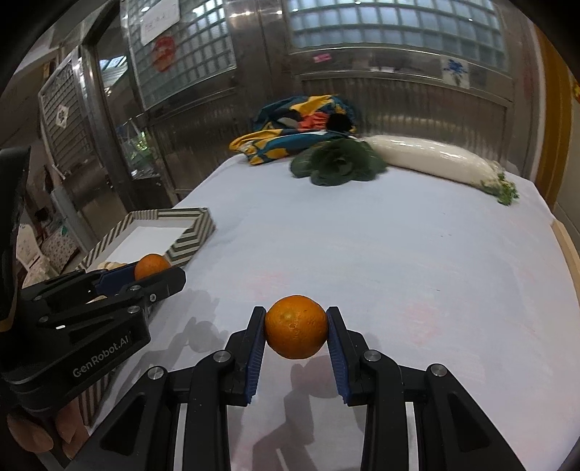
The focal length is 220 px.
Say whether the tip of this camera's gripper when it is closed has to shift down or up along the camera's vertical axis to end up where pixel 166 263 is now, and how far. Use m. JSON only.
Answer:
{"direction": "up", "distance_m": 0.031}

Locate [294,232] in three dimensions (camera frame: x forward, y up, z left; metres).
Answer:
(0.281, 0.031, -0.003)

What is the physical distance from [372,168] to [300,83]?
397 mm

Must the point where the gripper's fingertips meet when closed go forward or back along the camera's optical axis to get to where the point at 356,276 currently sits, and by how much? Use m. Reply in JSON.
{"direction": "forward", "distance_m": 0.085}

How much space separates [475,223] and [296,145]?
1.327 ft

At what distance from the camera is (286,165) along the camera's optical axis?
0.469 meters

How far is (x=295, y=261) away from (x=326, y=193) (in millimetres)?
155

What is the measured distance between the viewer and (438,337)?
15.0cm

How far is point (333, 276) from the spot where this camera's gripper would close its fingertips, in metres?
0.101

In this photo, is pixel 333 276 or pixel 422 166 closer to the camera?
pixel 333 276

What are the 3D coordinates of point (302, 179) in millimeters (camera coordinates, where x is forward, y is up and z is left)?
(398, 144, -20)

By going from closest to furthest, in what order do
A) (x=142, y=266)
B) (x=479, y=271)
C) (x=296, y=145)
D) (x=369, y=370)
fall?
(x=369, y=370), (x=142, y=266), (x=479, y=271), (x=296, y=145)

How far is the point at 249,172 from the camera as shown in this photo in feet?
1.553

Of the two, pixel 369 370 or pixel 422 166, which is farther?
pixel 422 166

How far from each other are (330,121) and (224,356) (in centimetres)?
57.8

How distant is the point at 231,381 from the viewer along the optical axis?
2.70 inches

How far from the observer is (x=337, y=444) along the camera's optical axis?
0.109 metres

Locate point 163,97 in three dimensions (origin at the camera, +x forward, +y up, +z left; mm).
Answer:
(702, 737, 592)

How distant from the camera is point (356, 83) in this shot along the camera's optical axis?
45.4cm

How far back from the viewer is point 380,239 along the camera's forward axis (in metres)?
0.248

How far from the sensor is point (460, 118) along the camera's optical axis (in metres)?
0.380

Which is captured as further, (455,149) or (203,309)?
(455,149)

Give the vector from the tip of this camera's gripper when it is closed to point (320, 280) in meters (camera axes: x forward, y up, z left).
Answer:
(0.089, 0.013, -0.027)

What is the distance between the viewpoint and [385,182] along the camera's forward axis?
1.145 feet

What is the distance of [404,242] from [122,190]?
6.791ft

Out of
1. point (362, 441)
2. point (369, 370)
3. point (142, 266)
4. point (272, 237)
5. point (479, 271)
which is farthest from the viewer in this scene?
point (272, 237)

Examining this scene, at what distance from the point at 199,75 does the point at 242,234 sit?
2.552 feet
